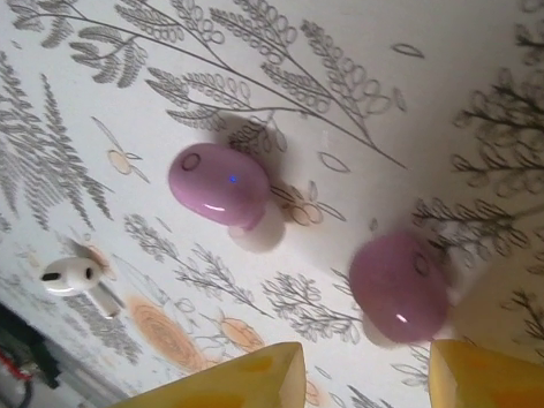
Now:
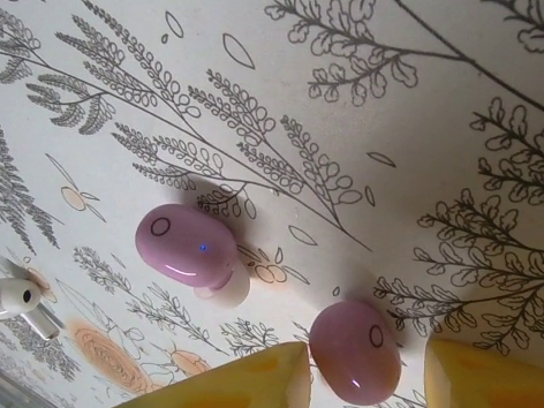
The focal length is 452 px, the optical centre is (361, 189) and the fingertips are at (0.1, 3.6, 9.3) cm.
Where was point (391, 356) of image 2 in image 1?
[439, 292]
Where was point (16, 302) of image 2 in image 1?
[79, 279]
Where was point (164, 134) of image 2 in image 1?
[192, 70]
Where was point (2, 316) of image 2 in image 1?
[68, 293]
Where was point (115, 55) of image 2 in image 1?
out of view
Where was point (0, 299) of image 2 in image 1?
[65, 276]
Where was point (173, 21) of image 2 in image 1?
out of view
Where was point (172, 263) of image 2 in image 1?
[203, 199]
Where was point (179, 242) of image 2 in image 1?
[209, 177]
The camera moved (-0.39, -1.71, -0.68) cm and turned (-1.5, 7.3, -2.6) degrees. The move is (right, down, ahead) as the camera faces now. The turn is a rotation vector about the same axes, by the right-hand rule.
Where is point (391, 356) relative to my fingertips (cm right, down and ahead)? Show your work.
Same point in image 1: (439, 292)
Lens distortion: small
Corrected for the turn = (439, 292) rotated by (1.5, -7.3, 2.6) degrees = (376, 280)
Parallax in y = 280 − 356 = -76 px
Pixels from centre = 280 − 189 = 91 px
Depth = (focal length × move down − pixels from centre × move ahead) ÷ parallax = (452 × (-1.71) − 91 × (-0.68)) ÷ (-76) = (-772.92 − (-61.88)) ÷ (-76) = -711.04 ÷ (-76) = 9.4 cm
Right of the camera = (x − centre x) × depth ÷ focal length = (391 − 361) × 9.4 ÷ 452 = 0.6 cm
Down from the camera = (y − centre y) × depth ÷ focal length = (356 − 189) × 9.4 ÷ 452 = 3.5 cm
From the fingertips = (right, down, depth) − fingertips = (0.6, 3.5, 9.4) − (0.1, 3.6, 9.3) = (0.5, -0.1, 0.1) cm
Between the fingers? yes
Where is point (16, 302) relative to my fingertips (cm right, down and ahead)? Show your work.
Same point in image 1: (79, 279)
Lens distortion: small
Corrected for the turn = (79, 279) rotated by (1.5, -7.3, 2.6) degrees = (-11, 259)
Parallax in y = 259 − 302 = -43 px
Pixels from centre = 259 − 189 = 70 px
Depth = (focal length × move down − pixels from centre × move ahead) ÷ parallax = (452 × (-1.71) − 70 × (-0.68)) ÷ (-43) = (-772.92 − (-47.6)) ÷ (-43) = -725.32 ÷ (-43) = 16.9 cm
Right of the camera ≈ -13.1 cm
Down from the camera ≈ 4.3 cm
From the fingertips = (right, down, depth) − fingertips = (-13.1, 4.3, 16.9) − (0.1, 3.6, 9.3) = (-13.2, 0.7, 7.6) cm
Between the fingers? no
